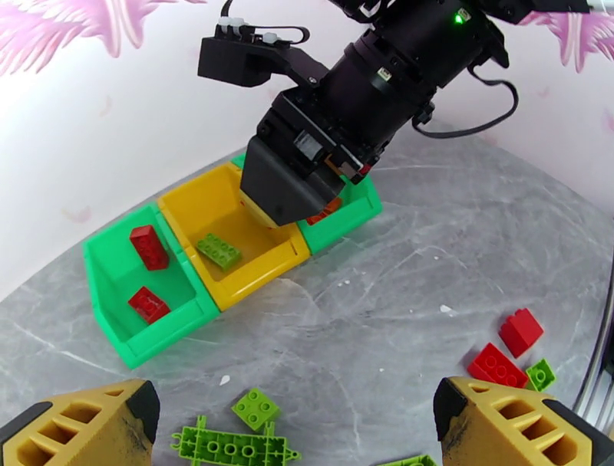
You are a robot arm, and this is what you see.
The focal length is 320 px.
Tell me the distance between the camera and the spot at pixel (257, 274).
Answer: 34.4 centimeters.
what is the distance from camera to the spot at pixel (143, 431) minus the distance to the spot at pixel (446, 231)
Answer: -33.3 centimeters.
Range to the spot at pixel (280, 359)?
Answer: 31.4 centimeters.
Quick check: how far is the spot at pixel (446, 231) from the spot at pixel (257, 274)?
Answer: 26.2 centimeters.
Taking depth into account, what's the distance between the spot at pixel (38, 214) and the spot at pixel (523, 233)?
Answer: 80.8 centimeters.
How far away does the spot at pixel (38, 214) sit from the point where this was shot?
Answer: 43.2 centimeters.
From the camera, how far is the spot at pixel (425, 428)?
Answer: 24.2 centimeters.
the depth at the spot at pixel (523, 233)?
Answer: 38.7 centimeters.
